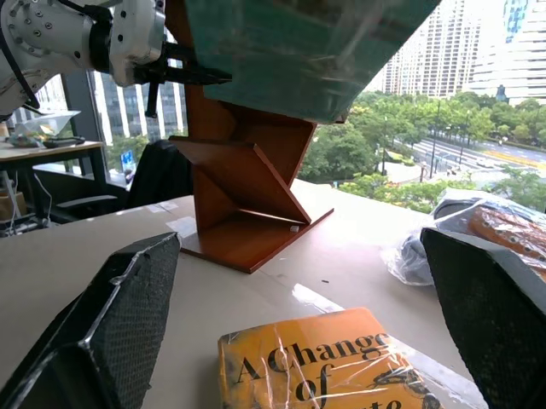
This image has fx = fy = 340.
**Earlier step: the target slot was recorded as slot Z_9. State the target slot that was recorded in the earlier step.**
Slot Z_9

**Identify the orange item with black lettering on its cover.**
A plastic-wrapped book

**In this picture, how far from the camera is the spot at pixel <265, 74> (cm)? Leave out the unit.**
34.6

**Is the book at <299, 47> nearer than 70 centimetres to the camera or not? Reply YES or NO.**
YES

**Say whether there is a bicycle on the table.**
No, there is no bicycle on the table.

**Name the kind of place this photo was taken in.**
An indoor room with large windows

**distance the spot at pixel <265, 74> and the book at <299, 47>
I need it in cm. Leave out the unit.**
5.1

